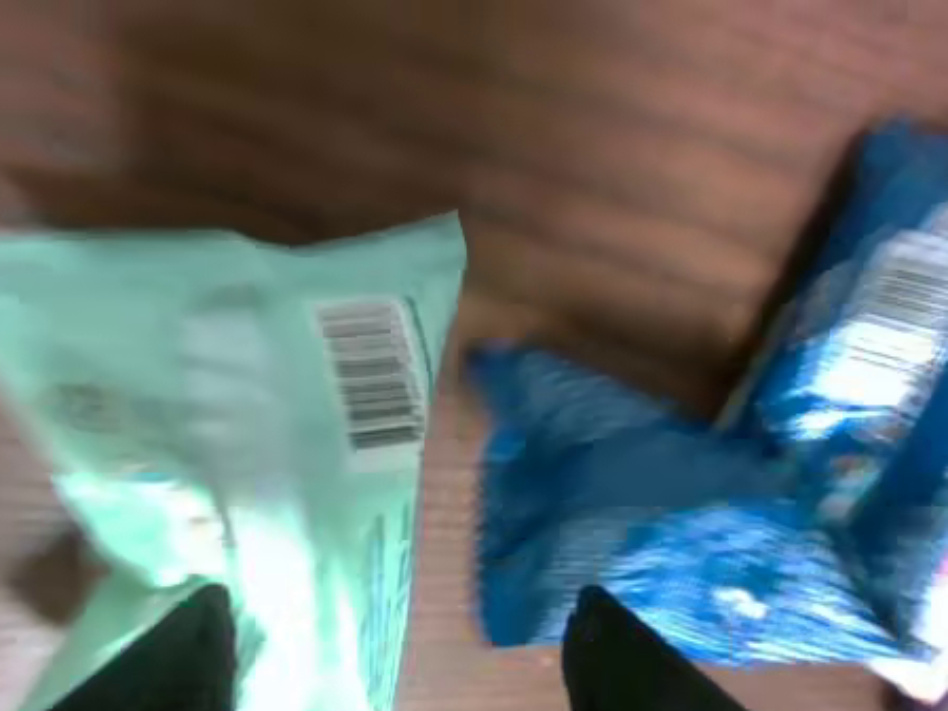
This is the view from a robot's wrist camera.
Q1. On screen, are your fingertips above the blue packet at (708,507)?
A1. no

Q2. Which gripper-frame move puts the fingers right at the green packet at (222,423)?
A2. 24 mm left; 23 mm up; 16 mm forward

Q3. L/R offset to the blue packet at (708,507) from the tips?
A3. 60 mm right

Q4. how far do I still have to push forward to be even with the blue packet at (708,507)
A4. 36 mm

